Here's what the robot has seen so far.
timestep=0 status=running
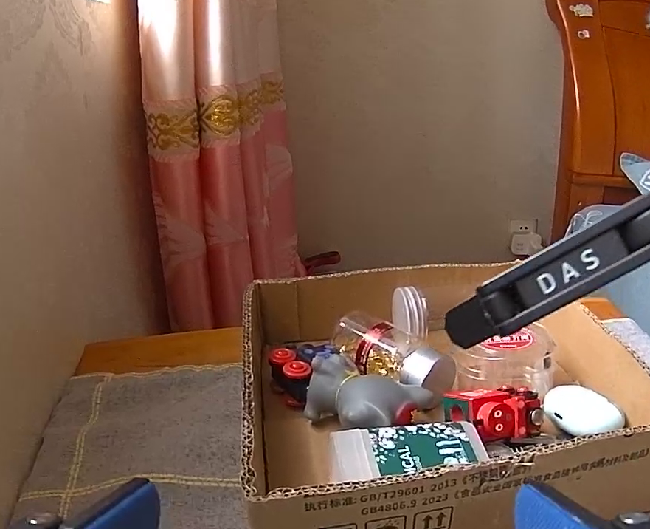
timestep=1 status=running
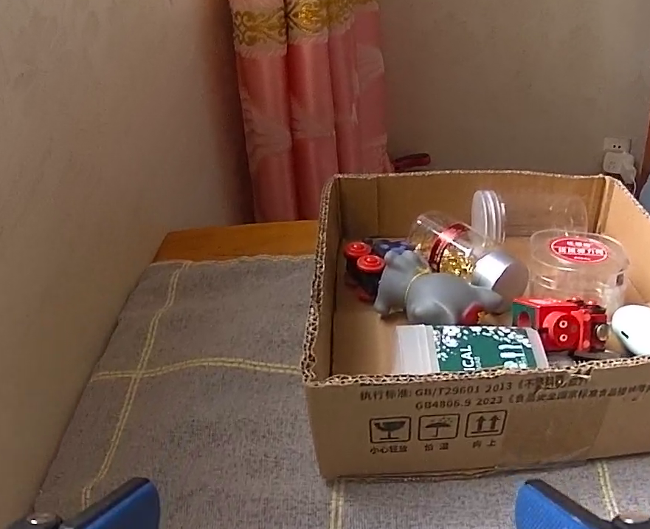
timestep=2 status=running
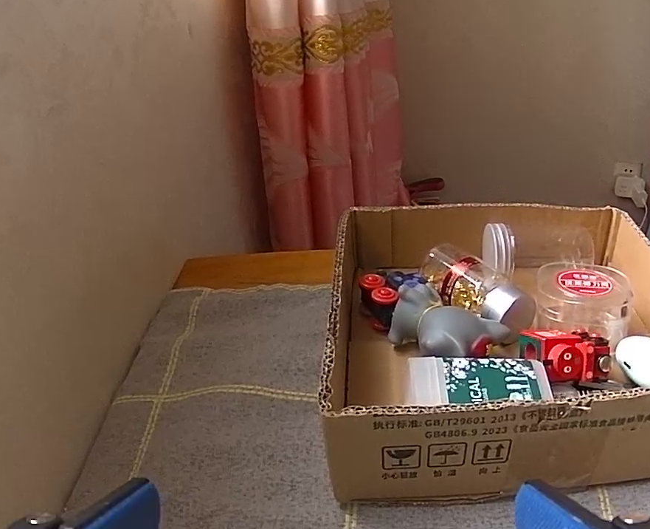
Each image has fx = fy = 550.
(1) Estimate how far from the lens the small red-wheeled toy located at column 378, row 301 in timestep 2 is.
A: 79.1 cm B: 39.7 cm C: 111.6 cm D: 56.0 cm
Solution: B: 39.7 cm
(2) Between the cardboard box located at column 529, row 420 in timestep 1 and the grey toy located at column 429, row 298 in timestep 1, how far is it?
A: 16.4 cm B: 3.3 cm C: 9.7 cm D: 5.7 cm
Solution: C: 9.7 cm
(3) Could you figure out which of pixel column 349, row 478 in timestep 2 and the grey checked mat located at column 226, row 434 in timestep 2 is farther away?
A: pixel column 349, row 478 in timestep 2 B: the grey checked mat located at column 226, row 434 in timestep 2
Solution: B: the grey checked mat located at column 226, row 434 in timestep 2
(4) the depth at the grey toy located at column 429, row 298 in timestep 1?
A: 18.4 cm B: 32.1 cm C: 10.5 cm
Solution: B: 32.1 cm
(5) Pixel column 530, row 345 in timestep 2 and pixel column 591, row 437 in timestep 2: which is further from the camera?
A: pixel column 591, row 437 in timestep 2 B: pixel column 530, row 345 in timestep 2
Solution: B: pixel column 530, row 345 in timestep 2
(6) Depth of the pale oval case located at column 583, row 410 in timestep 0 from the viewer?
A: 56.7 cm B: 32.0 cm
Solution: B: 32.0 cm
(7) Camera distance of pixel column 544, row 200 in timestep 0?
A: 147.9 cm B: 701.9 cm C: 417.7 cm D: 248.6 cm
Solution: A: 147.9 cm
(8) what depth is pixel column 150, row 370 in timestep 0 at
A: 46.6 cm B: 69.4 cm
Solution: A: 46.6 cm
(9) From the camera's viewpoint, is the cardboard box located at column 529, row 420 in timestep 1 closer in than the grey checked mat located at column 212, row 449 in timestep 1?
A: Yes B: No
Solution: A: Yes
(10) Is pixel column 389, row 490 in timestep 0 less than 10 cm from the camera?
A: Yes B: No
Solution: B: No
